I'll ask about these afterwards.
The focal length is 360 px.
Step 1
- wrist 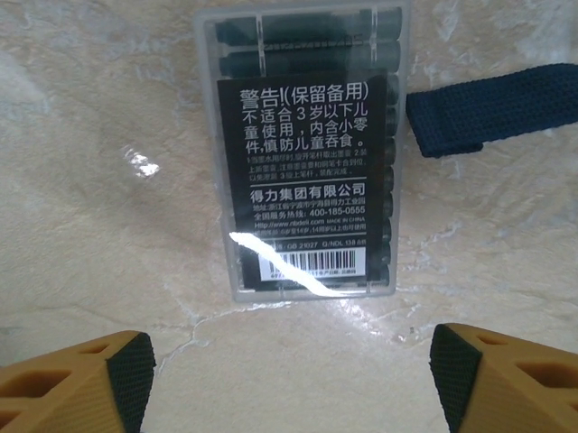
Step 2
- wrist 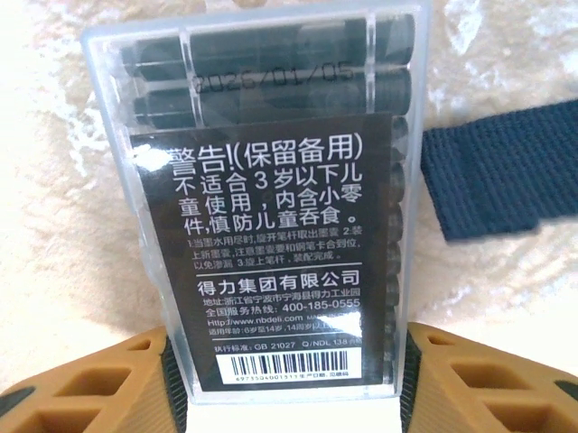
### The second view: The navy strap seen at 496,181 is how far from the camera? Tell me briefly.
Around 72 mm.

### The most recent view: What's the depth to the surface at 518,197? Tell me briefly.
Looks like 71 mm.

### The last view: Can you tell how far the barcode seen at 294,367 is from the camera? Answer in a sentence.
It's roughly 82 mm from the lens.

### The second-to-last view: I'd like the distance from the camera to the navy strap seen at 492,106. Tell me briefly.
101 mm or so.

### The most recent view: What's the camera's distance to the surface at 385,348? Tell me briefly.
Roughly 80 mm.

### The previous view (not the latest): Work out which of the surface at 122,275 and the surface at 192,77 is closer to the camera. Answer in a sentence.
It looks like the surface at 192,77 is nearer.

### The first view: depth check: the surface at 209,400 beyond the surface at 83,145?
yes

